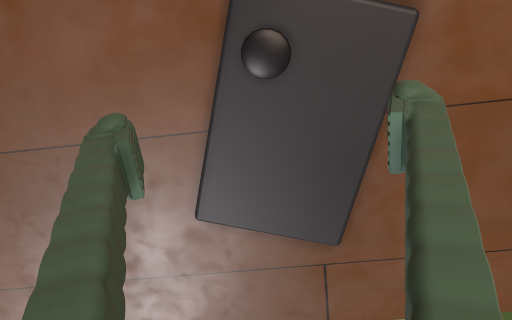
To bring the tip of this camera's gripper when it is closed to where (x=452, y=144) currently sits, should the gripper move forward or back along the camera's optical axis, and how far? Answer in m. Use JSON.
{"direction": "back", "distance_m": 0.082}

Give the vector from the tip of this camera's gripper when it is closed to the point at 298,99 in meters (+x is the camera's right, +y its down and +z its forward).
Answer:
(0.028, -0.027, 0.064)

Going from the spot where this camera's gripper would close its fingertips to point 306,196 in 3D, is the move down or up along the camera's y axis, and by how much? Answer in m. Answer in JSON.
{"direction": "down", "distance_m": 0.047}

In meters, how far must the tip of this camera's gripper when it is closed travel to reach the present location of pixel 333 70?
0.089

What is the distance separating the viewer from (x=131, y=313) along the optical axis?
40.0cm

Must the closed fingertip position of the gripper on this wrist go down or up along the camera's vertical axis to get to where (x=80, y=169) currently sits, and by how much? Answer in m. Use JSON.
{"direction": "down", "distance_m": 0.022}

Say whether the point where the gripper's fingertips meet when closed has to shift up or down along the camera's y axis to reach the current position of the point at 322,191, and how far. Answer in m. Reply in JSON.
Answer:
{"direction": "down", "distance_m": 0.043}

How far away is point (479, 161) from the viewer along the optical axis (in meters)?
0.323

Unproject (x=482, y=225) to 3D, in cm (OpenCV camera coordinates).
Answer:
(19.6, 5.7, 34.7)

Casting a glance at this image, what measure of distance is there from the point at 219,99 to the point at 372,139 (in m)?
0.121

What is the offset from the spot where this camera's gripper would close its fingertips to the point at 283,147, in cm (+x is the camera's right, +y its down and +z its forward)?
(1.8, 0.8, 7.9)

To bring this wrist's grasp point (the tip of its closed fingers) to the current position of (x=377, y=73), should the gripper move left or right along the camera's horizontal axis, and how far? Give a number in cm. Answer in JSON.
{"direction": "right", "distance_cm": 8.4}

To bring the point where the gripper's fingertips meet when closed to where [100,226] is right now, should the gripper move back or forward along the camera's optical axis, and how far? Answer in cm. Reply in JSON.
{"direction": "back", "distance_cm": 10.4}

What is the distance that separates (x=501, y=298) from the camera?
1.242 feet

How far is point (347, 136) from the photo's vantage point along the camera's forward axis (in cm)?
30.7

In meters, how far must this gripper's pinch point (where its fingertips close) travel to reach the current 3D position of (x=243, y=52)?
0.075

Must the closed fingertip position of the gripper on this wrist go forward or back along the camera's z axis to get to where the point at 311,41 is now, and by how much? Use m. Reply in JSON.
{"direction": "forward", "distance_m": 0.047}

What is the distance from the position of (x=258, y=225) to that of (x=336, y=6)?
0.598 feet

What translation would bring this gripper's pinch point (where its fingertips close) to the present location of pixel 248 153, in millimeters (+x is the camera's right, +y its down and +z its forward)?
(-9, 12, 82)

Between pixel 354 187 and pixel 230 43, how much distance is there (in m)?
0.149
